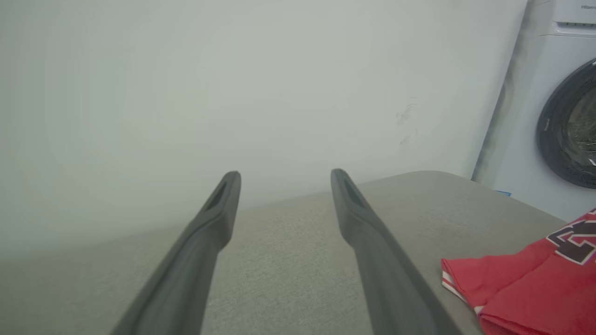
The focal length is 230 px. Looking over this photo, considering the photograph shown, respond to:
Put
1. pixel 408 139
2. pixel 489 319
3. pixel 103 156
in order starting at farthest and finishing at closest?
pixel 408 139 → pixel 103 156 → pixel 489 319

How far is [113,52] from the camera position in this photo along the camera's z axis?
0.397 meters

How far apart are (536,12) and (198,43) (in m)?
1.105

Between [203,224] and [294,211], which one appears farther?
[294,211]

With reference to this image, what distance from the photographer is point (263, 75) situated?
518 millimetres

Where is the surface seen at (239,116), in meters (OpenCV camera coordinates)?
(-0.133, -0.101, 0.523)

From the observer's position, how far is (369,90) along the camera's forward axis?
0.652 meters

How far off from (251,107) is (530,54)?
97.8cm

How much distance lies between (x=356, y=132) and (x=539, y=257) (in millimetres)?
479

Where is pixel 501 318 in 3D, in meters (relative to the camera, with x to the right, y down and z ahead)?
(0.195, 0.152, 0.204)

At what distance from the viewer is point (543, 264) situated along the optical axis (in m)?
0.249

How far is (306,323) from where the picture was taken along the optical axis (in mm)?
220

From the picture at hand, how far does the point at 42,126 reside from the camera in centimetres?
38.6

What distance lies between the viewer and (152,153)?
47.3 cm

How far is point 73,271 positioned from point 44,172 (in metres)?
0.256

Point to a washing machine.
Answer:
(558, 116)

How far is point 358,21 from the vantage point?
572 mm

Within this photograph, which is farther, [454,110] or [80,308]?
[454,110]
